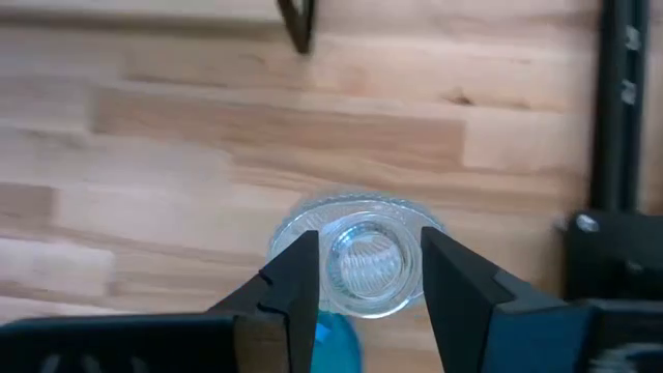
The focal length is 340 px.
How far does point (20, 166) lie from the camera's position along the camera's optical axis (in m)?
0.27

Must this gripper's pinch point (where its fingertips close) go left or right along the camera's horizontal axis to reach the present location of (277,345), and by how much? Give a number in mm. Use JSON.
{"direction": "left", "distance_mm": 21}

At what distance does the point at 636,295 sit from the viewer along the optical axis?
19.0cm

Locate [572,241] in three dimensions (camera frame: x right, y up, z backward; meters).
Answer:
(0.149, -0.035, -0.211)

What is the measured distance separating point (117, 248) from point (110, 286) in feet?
0.10

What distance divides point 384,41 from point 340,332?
210mm

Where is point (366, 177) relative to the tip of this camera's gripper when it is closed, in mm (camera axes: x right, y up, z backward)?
(10, 26, -136)

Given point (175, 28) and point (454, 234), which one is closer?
point (454, 234)

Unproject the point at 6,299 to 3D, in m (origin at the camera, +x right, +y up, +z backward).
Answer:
(-0.261, -0.089, -0.264)

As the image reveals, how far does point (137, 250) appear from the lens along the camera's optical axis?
0.26m

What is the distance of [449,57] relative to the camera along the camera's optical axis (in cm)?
24.3

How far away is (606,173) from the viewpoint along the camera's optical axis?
0.22m

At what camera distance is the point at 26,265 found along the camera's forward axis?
0.26m

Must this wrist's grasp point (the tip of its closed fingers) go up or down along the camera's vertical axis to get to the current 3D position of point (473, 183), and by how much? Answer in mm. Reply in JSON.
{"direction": "up", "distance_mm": 21}

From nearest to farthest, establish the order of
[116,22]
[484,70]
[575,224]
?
1. [575,224]
2. [484,70]
3. [116,22]

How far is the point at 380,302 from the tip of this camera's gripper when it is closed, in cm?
2.7

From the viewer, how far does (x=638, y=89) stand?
8.63 inches

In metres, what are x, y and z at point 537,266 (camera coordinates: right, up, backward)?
(0.139, -0.055, -0.233)

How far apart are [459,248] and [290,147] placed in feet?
0.59

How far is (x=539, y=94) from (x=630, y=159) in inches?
2.77

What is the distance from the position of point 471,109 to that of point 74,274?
32.7 cm

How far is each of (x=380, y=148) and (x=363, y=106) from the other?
0.111ft

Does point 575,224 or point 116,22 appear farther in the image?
point 116,22

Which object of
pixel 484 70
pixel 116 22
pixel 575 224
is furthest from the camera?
pixel 116 22

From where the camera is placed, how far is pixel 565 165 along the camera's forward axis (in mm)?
234

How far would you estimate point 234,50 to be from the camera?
255 mm
